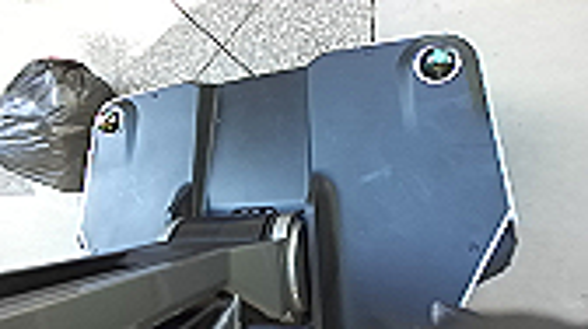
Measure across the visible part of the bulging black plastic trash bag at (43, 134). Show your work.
Real size: about 31.9 cm
Endpoints: (30, 177), (67, 60)
Size in pixels = sqrt((67 - 30)^2 + (177 - 60)^2) = 123 px
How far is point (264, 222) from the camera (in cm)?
35.7
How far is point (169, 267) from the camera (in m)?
0.189
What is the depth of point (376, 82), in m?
0.441
